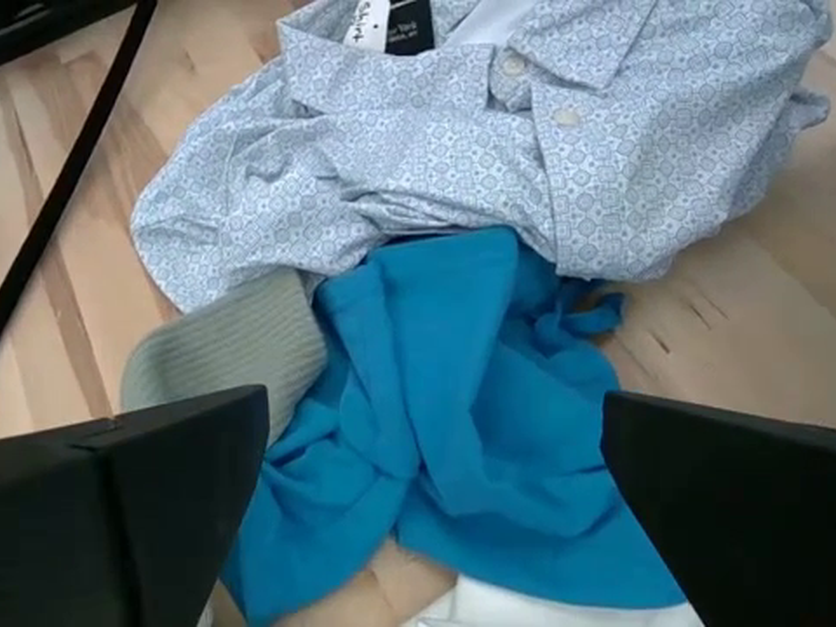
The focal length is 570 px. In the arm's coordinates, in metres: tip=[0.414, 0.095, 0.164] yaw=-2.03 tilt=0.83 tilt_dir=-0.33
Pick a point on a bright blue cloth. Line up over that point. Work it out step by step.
Bright blue cloth: at (460, 410)
Spot straight below the gripper: (456, 505)
Gap right in the picture ≈ 0.004 m
Gap up in the picture ≈ 0.035 m
Picture right, in the arm's axes = (cos(yaw), sin(yaw)) = (cos(-2.03), sin(-2.03)) = (-0.443, -0.896)
Picture up, in the arm's axes = (-sin(yaw), cos(yaw)) = (0.896, -0.443)
Move = gap right × picture right + gap up × picture up = 0.004 × (-0.443, -0.896) + 0.035 × (0.896, -0.443) = (0.030, -0.019) m
Target = tip + move = (0.414, 0.095) + (0.030, -0.019) = (0.444, 0.076) m
Length of the move = √(0.030² + (-0.019)²) = 0.036 m
Lined up to begin with (within 0.02 m)? 0.036 ≥ 0.02, so no
